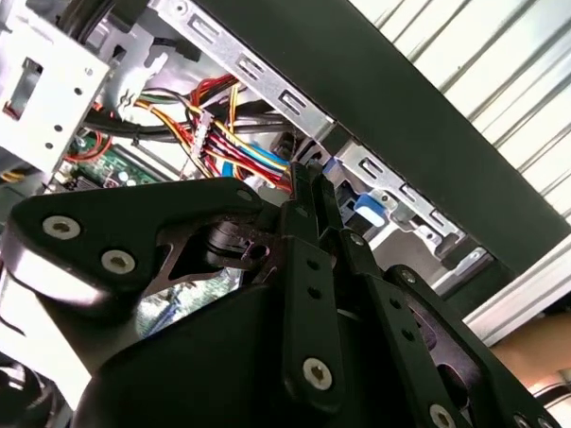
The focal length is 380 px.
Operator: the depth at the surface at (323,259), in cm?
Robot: About 9.8 centimeters
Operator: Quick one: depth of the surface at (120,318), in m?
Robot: About 0.071 meters
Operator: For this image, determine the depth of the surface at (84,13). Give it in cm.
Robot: About 15.6 centimeters
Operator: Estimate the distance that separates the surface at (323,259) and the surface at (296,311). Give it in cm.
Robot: About 2.5 centimeters
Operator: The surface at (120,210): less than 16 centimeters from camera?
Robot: Yes
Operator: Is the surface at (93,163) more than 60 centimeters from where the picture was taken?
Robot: No
